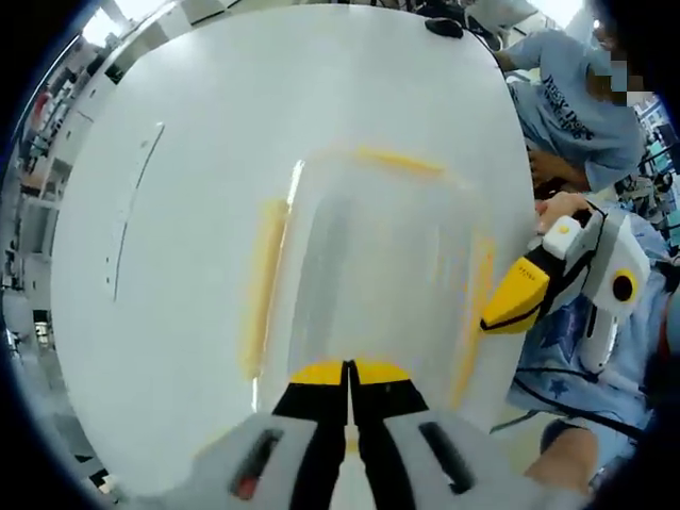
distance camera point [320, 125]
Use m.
0.225
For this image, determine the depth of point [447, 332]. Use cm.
19.4
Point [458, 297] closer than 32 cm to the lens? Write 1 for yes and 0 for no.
1
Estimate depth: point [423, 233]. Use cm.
20.7
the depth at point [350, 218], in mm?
210
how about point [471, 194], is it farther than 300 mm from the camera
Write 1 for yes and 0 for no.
0
